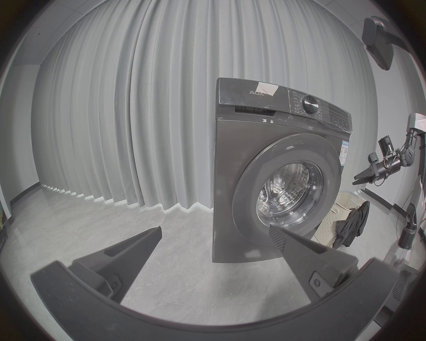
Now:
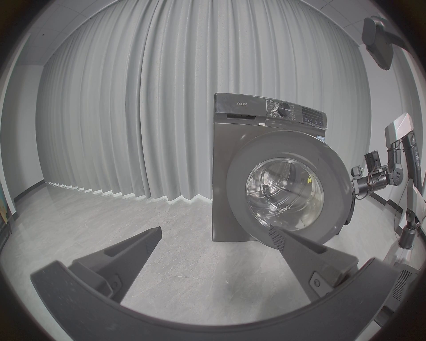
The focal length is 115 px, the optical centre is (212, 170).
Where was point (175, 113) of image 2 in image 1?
[170, 110]
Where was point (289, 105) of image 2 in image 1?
[316, 100]
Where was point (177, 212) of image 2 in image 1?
[173, 224]
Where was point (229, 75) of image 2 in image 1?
[233, 67]
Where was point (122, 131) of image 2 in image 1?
[112, 132]
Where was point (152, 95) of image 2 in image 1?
[143, 90]
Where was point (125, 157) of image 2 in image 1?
[116, 161]
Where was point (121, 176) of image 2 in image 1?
[112, 181]
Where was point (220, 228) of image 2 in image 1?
[222, 250]
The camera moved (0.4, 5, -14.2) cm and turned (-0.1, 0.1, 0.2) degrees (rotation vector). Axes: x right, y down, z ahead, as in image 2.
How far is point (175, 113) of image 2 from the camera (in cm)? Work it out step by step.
Same point in image 1: (170, 110)
Lens distortion: too large to triangulate
Estimated depth: about 90.1 cm
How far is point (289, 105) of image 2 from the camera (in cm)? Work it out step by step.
Same point in image 1: (316, 100)
Lens distortion: too large to triangulate
Estimated depth: about 41.1 cm
